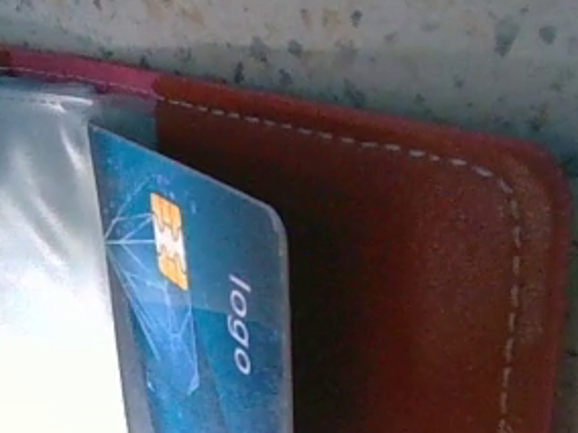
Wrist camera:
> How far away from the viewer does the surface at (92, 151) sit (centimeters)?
11.1 cm
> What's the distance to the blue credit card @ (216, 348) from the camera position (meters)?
0.096 m
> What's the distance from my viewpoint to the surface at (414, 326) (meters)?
0.085 m
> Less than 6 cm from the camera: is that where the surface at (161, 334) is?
nope
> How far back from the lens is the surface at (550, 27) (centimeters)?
7.2 cm
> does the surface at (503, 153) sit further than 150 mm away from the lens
nope
